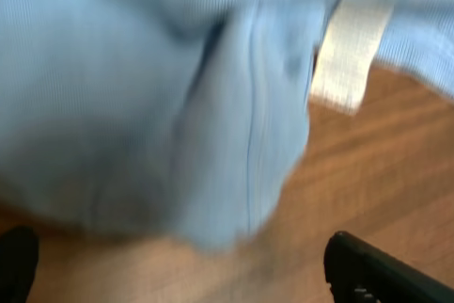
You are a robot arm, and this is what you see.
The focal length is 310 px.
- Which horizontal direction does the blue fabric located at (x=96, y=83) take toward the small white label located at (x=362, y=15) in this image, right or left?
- Right.
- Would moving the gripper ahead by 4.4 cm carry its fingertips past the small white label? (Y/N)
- N.
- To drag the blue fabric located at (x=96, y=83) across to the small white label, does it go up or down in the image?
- Up.
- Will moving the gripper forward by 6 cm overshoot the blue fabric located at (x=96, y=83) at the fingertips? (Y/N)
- Y.
